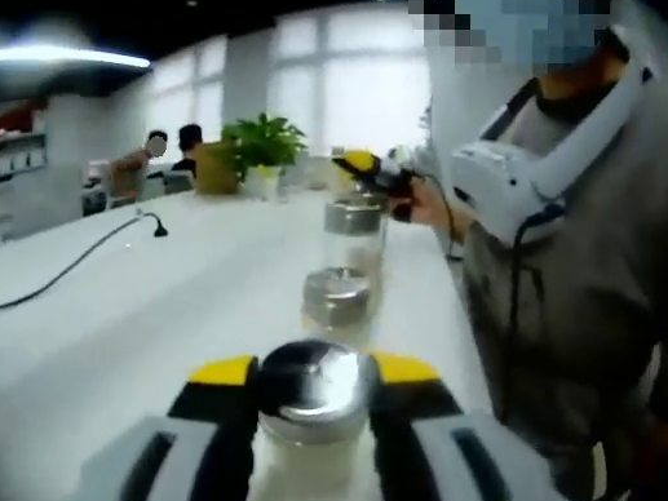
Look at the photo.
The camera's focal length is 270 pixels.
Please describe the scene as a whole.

The scene is an indoor room with a long white table, covered windows and a bright ceiling light. Clear jars with silvery lids stand in a row on the table, with the nearest one between the jaws of a gripper. A person in dark clothing stands on the right, and other people are seated in the background near a leafy green plant.

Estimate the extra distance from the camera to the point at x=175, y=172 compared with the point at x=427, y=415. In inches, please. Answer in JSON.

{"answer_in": 66.2}

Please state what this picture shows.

A gripper with yellow-tipped jaws is positioned around a metal-lidded jar on a white table, while a person stands at the right holding a similar device.

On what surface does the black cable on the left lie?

On the white table

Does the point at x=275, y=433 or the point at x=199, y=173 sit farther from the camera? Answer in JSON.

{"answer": "point at x=199, y=173"}

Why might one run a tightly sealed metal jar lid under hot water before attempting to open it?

The heat causes the metal lid to expand slightly, which makes it easier to twist off.

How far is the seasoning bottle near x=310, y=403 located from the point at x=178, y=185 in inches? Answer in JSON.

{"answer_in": 85.0}

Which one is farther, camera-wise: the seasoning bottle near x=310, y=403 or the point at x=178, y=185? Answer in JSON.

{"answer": "point at x=178, y=185"}

